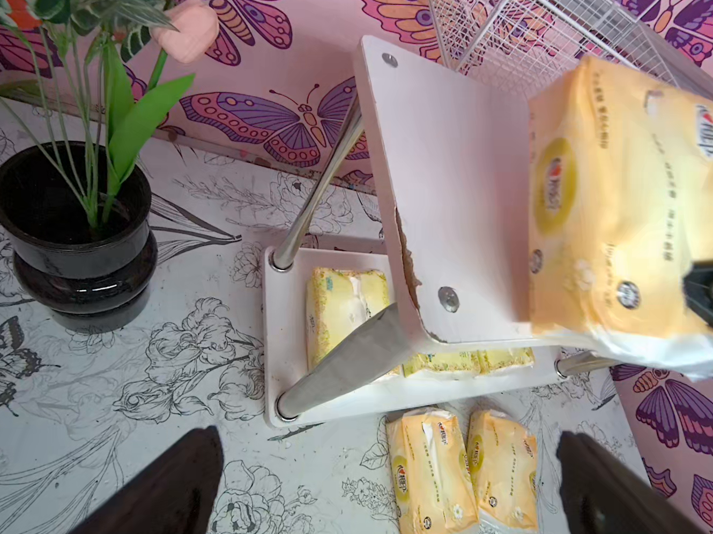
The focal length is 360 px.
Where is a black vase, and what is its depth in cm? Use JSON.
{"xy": [84, 270], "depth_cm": 28.0}
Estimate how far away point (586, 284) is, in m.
0.160
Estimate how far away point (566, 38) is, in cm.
49.7
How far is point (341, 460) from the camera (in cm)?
43.9
